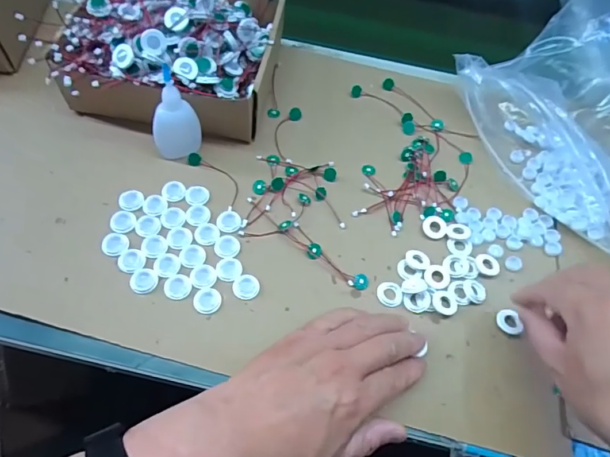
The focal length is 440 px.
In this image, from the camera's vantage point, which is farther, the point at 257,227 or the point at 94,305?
the point at 257,227

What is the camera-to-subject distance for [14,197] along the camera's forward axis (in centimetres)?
40.8

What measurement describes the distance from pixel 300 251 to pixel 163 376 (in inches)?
6.23

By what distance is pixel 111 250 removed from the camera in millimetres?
391

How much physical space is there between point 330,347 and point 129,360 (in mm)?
162

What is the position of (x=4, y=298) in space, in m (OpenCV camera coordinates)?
(-0.249, 0.058, 0.358)

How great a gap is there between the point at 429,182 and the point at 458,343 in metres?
0.17

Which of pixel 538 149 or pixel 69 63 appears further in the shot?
pixel 538 149

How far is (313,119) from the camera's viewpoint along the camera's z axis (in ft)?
1.67

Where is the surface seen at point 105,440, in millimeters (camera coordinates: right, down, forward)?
(-123, 130, 268)

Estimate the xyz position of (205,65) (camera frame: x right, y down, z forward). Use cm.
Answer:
(-9.9, -16.2, 43.6)

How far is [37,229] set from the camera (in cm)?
39.3

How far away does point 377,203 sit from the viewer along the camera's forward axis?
0.45 meters

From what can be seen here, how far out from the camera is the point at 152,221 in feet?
1.34

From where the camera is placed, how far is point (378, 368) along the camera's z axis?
319mm

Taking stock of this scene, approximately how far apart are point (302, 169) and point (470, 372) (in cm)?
24.8

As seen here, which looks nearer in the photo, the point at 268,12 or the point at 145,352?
the point at 145,352

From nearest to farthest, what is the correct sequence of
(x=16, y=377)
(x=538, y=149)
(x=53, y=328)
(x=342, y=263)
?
(x=53, y=328) → (x=342, y=263) → (x=538, y=149) → (x=16, y=377)

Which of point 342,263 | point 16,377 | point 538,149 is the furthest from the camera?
point 16,377

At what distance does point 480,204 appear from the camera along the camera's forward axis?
0.46 meters

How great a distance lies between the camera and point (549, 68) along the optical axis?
538 millimetres

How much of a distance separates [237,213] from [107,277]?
0.423 feet

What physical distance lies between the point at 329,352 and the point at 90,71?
1.141ft
